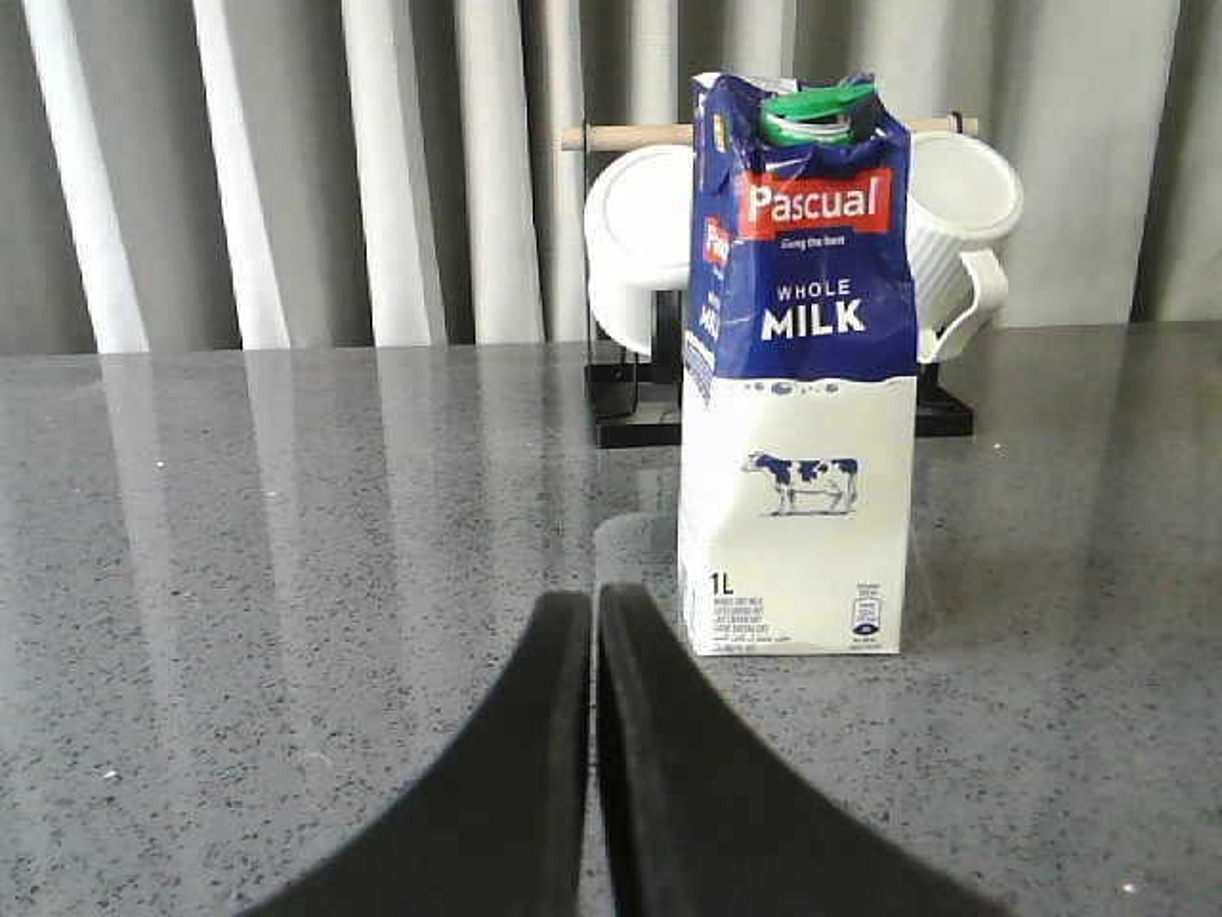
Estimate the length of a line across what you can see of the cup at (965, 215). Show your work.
Real size ≈ 11.0 cm
Edges: (965, 136), (965, 344)
Size in pixels = 344 - 136 = 208 px
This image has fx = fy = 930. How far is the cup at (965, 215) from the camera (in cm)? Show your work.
Distance = focal length · real size / size in pixels = 930 · 11.0 / 208 = 49.2 cm
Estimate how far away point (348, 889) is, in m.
0.061
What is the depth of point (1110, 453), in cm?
52.7
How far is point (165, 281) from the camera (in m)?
0.754
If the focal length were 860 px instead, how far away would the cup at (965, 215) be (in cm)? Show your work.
Distance = focal length · real size / size in pixels = 860 · 11.0 / 208 = 45.5 cm
